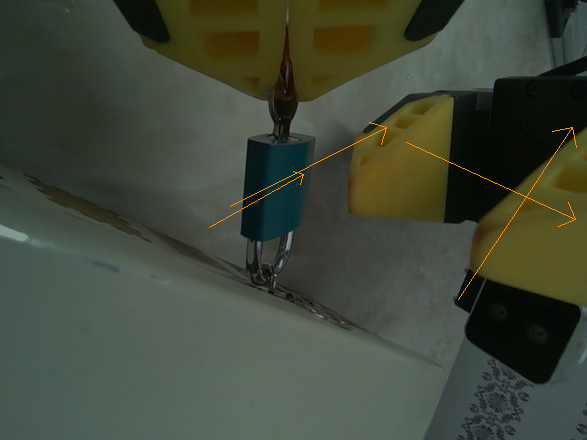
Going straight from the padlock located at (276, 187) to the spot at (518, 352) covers 0.148 meters.
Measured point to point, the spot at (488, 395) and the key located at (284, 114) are 0.694 meters apart.
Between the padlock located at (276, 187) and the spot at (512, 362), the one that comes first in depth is the padlock located at (276, 187).
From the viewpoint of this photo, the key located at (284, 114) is 0.088 meters away.
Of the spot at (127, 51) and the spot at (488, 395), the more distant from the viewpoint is the spot at (488, 395).
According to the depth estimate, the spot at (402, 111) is 0.156 meters from the camera.
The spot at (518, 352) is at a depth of 0.162 meters.
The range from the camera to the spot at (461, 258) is 0.430 meters.
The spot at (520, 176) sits 0.154 meters from the camera.
